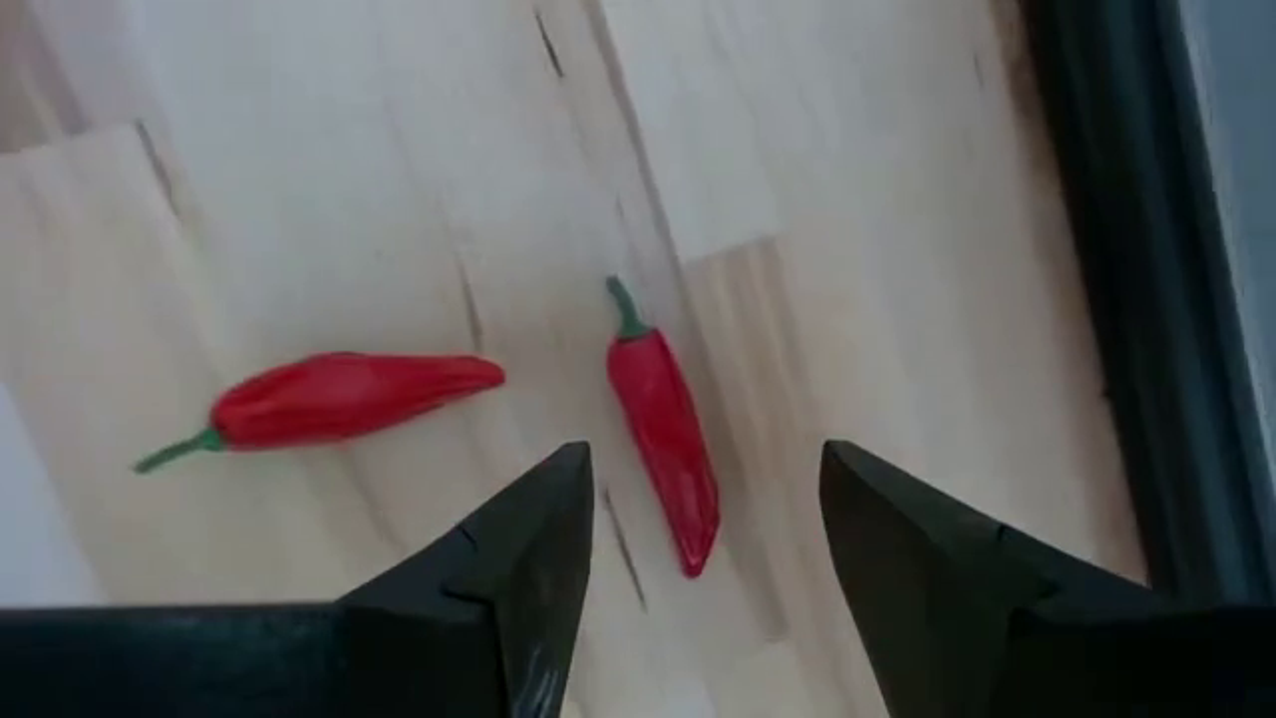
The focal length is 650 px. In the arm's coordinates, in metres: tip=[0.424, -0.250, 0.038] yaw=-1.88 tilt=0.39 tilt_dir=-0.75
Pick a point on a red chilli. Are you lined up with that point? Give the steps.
Red chilli: at (644, 371)
Where the gripper would land: (674, 450)
Gap right in the picture ≈ -0.006 m
Gap up in the picture ≈ 0.017 m
Picture right, in the arm's axes = (cos(yaw), sin(yaw)) = (cos(-1.88), sin(-1.88)) = (-0.304, -0.953)
Picture up, in the arm's axes = (-sin(yaw), cos(yaw)) = (0.953, -0.304)
Move = gap right × picture right + gap up × picture up = -0.006 × (-0.304, -0.953) + 0.017 × (0.953, -0.304) = (0.018, 0.001) m
Goal = tip + move = (0.424, -0.250) + (0.018, 0.001) = (0.442, -0.249) m
Distance to move = √(0.018² + 0.001²) = 0.018 m
Lined up (within 0.02 m)? 0.018 < 0.02, so yes
